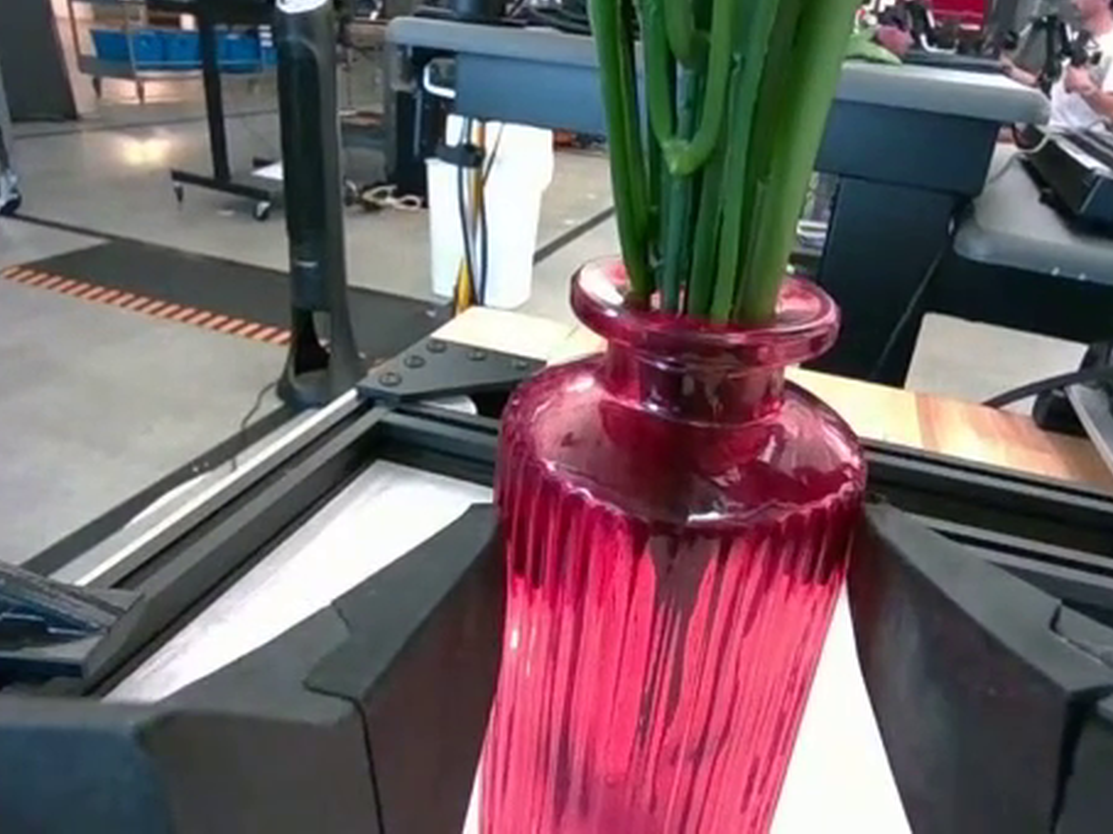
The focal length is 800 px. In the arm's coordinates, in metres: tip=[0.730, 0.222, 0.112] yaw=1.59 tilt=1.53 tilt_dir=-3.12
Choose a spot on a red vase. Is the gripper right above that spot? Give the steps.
Red vase: at (677, 575)
Going straight down, the gripper lands at: (671, 538)
Gap right in the picture ~ -0.001 m
Gap up in the picture ~ -0.014 m
Picture right, in the arm's axes = (cos(yaw), sin(yaw)) = (cos(1.59), sin(1.59)) = (-0.019, 1.000)
Picture up, in the arm's axes = (-sin(yaw), cos(yaw)) = (-1.000, -0.019)
Move = gap right * picture right + gap up * picture up = -0.001 * (-0.019, 1.000) + (-0.014) * (-1.000, -0.019) = (0.014, -0.001) m
Goal = tip + move = (0.730, 0.222) + (0.014, -0.001) = (0.744, 0.221) m
Length of the move = sqrt(0.014**2 + (-0.001)**2) = 0.014 m
Lined up (within 0.02 m)? 0.014 < 0.02, so yes
